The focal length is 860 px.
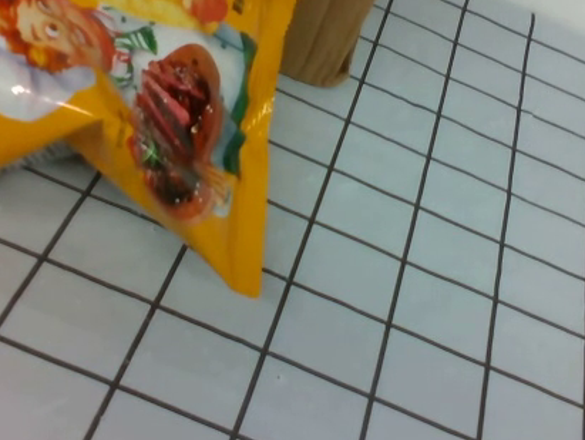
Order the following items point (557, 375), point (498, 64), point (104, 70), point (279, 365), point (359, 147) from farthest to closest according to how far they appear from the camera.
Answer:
point (498, 64) → point (359, 147) → point (557, 375) → point (279, 365) → point (104, 70)

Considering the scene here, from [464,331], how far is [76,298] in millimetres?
172

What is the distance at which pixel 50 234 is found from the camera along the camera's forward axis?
353 mm

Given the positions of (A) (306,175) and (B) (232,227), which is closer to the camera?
(B) (232,227)

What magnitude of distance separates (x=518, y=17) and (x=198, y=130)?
0.327 meters

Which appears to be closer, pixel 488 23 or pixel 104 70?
pixel 104 70

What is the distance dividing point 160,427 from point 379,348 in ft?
0.337

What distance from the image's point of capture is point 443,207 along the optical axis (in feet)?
1.445

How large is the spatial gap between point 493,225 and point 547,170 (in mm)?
68

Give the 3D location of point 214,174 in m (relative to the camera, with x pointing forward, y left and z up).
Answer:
(0.333, 0.030, 0.018)

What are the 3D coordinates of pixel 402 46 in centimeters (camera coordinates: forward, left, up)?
(51.7, -6.6, 10.4)

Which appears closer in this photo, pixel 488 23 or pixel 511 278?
pixel 511 278

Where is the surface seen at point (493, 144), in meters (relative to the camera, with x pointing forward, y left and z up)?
(0.486, -0.114, 0.043)

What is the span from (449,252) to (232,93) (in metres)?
0.138

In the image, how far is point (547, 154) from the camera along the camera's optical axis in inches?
19.55

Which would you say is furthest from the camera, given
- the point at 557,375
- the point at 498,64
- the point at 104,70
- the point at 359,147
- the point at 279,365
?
the point at 498,64

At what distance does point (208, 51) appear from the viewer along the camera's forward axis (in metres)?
0.347

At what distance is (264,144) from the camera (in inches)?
14.44

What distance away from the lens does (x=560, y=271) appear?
43.8 cm

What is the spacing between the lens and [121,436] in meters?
0.310

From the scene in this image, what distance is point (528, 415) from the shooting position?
1.227 feet

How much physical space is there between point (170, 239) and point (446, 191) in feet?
0.509

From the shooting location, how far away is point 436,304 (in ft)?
1.302
